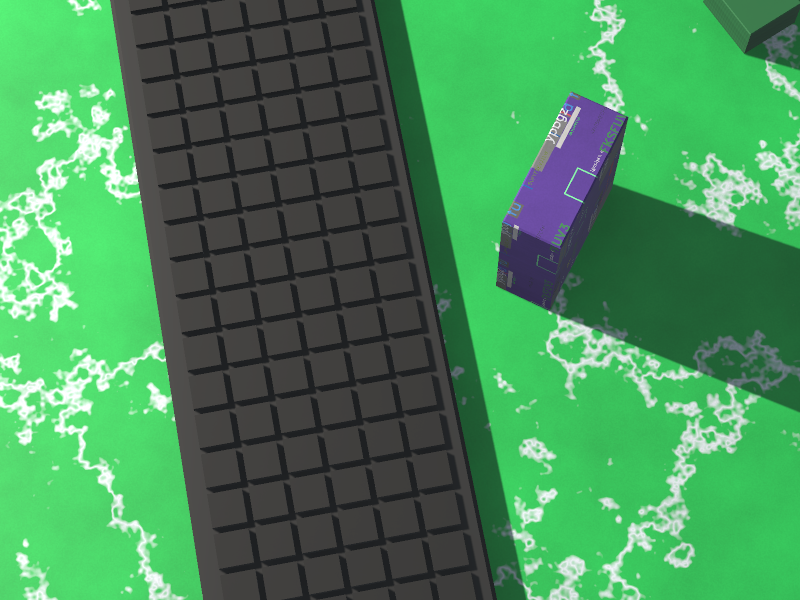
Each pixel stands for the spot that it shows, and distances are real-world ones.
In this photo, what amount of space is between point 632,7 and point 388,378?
23.4 centimetres

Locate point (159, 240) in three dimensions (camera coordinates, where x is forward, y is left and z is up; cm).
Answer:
(93.7, 11.5, 2.8)

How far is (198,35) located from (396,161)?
0.119m

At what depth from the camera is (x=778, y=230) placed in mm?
950

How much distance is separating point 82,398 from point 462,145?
22.2cm

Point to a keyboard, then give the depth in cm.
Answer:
[297,305], 92.6 cm

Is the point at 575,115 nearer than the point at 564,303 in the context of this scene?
Yes

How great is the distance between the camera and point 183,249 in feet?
3.059

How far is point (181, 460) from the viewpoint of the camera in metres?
0.904

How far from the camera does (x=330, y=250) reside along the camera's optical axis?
935 millimetres

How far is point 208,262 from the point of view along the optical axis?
0.933 metres

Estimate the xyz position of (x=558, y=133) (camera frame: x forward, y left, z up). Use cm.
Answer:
(87.5, -7.1, 7.4)

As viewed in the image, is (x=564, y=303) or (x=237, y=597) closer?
(x=237, y=597)

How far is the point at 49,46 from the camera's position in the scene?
987 mm

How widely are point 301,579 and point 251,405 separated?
84 millimetres

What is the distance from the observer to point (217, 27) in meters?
0.971

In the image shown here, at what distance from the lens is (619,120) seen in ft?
2.875
